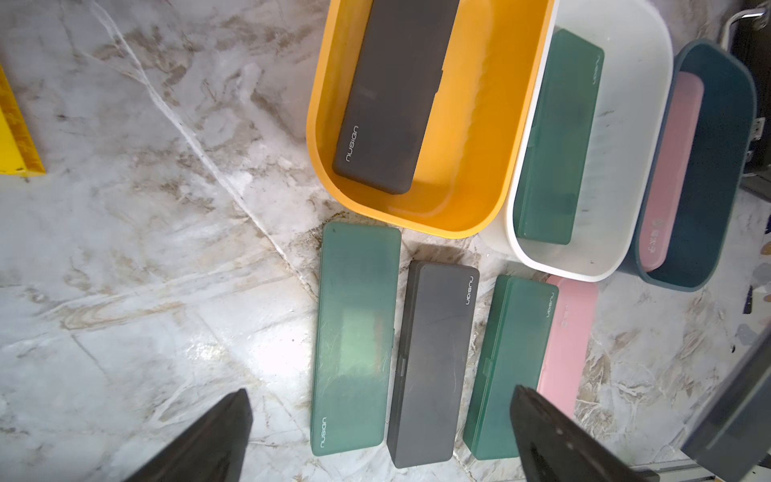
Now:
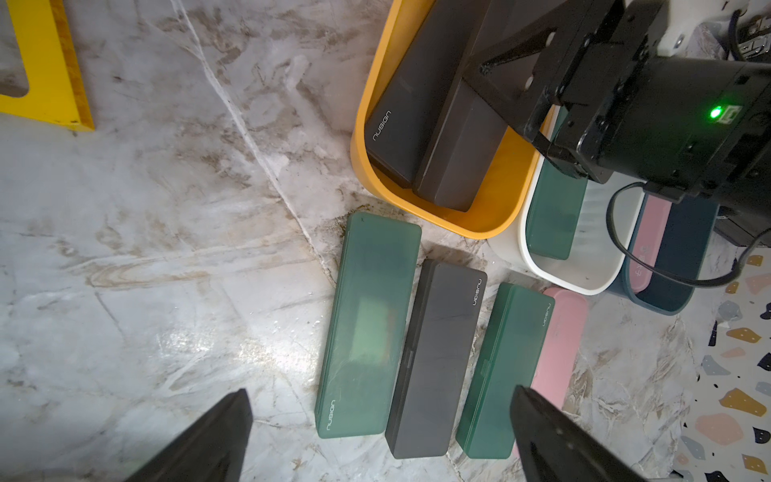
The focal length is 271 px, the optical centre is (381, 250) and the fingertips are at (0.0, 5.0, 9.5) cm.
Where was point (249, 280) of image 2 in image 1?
[226, 305]
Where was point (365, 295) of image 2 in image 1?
[348, 308]
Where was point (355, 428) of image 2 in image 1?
[351, 442]
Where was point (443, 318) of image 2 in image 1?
[434, 321]
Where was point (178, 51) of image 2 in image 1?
[120, 79]
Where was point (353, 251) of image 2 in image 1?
[329, 264]
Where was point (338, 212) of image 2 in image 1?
[311, 223]
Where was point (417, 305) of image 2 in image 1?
[406, 311]
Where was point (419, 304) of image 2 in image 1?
[408, 309]
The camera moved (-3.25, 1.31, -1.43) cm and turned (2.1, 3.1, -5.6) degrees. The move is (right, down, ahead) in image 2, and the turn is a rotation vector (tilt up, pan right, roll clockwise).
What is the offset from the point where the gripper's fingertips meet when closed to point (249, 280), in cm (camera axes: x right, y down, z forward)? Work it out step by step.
Match in image 1: (226, 305)
Lens distortion: small
Without the rotation = (226, 305) rotated by (-2.1, -3.1, 5.6) degrees = (199, 301)
Disparity in x = 199 - 249 = -50 px
Pixels from centre = 199 - 381 = -182 px
Depth = (focal length * move right - pixels from centre * move ahead) / disparity = (271 * (-3.25) - (-182) * (-1.43)) / (-50) = (-880.75 - 260.26) / (-50) = -1141.01 / (-50) = 22.8 cm
Right of the camera ≈ -11.1 cm
Down from the camera ≈ 2.3 cm
Offset = (right, down, depth) - fingertips = (-11.1, 2.3, 22.8) - (0.0, 5.0, 9.5) = (-11.1, -2.7, 13.3) cm
Between the fingers? no
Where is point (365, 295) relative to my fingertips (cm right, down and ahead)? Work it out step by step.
Match in image 1: (348, 308)
Lens distortion: small
Without the rotation = (348, 308) rotated by (-2.1, -3.1, 5.6) degrees = (327, 315)
Disparity in x = 327 - 365 = -38 px
Pixels from centre = 327 - 381 = -54 px
Depth = (focal length * move right - pixels from centre * move ahead) / disparity = (271 * (-3.25) - (-54) * (-1.43)) / (-38) = (-880.75 - 77.22) / (-38) = -957.97 / (-38) = 25.2 cm
Right of the camera ≈ -1.5 cm
Down from the camera ≈ 3.9 cm
Offset = (right, down, depth) - fingertips = (-1.5, 3.9, 25.2) - (0.0, 5.0, 9.5) = (-1.5, -1.1, 15.7) cm
Between the fingers? no
